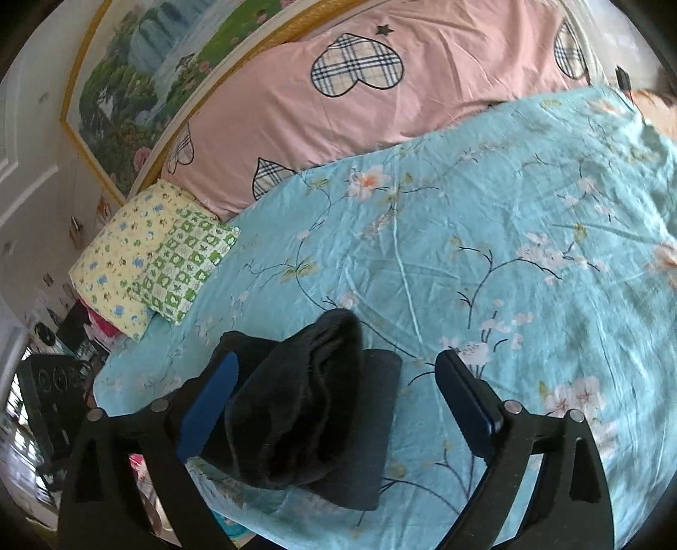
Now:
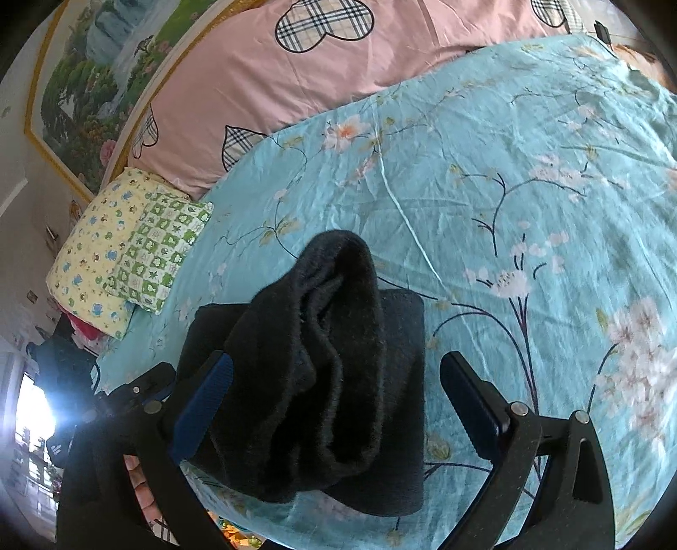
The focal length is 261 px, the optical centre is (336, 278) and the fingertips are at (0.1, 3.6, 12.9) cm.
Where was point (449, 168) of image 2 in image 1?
[450, 239]
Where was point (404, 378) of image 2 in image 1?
[376, 415]
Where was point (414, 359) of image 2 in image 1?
[386, 403]
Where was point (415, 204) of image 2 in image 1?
[415, 270]
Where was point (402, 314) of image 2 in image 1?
[382, 369]
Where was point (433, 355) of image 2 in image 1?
[405, 400]
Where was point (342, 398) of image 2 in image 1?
[328, 422]
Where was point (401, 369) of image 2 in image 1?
[374, 408]
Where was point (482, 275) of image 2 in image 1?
[454, 343]
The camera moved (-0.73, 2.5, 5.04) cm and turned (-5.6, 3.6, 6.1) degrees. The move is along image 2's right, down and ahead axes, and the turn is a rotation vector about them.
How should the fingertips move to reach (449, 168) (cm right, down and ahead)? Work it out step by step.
In image 1: (450, 239)
Lens distortion: too large to triangulate
Estimated depth ≈ 22.5 cm
Right of the camera ≈ 11.3 cm
Down from the camera ≈ -11.0 cm
From the fingertips = (right, down, depth) − fingertips = (11.3, -11.0, 22.5) − (0.1, 3.6, 12.9) = (11.2, -14.6, 9.6) cm
Between the fingers? no
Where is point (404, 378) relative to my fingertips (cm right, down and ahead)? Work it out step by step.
In image 1: (376, 415)
Lens distortion: too large to triangulate
Estimated depth ≈ 11.2 cm
Right of the camera ≈ 3.2 cm
Down from the camera ≈ 4.6 cm
From the fingertips = (right, down, depth) − fingertips = (3.2, 4.6, 11.2) − (0.1, 3.6, 12.9) = (3.1, 1.0, -1.7) cm
Between the fingers? maybe
